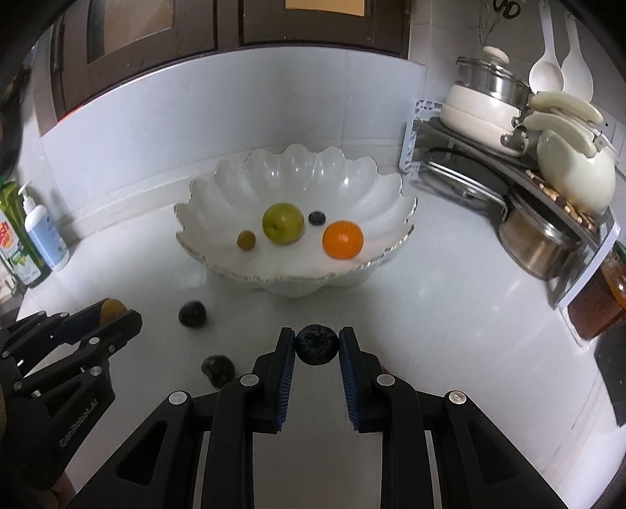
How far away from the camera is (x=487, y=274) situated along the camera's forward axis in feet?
0.892

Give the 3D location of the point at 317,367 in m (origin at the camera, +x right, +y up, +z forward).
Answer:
(0.001, -0.085, 0.196)

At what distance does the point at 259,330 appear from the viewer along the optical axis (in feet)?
0.721

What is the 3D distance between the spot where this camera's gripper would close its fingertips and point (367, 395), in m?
0.063

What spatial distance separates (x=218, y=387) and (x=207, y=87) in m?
0.406

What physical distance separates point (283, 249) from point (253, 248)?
0.037 metres

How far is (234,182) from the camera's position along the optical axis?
1.089 feet

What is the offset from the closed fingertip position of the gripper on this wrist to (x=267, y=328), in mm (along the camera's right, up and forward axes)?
(-48, -21, 92)

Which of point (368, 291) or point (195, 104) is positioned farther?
point (195, 104)

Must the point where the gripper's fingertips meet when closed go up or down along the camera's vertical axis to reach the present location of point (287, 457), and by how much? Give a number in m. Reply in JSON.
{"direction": "down", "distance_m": 0.107}

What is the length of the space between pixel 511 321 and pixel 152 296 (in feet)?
1.439

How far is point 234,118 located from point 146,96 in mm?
163

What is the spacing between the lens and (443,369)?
0.190 m

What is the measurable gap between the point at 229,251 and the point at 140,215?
258 mm

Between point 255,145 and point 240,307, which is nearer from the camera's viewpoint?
point 240,307

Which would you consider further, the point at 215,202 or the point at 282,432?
the point at 215,202

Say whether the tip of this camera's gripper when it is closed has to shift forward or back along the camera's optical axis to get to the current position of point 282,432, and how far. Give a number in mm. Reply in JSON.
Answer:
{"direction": "forward", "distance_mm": 26}

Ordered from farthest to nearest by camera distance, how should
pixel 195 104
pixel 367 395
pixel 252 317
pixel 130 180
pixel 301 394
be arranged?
1. pixel 130 180
2. pixel 195 104
3. pixel 252 317
4. pixel 301 394
5. pixel 367 395

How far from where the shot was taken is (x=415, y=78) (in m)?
0.349

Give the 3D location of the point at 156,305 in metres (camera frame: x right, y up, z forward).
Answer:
(-0.184, -0.043, 0.231)

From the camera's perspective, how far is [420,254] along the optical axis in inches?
11.58

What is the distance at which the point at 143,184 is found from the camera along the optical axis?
1.105 feet

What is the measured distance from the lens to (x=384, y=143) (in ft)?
1.472

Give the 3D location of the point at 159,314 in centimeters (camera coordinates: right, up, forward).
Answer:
(-17.5, -5.2, 22.4)

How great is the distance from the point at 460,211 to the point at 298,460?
0.443 meters

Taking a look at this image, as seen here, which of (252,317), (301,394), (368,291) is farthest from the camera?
(368,291)

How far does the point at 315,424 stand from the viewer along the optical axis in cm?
16.1
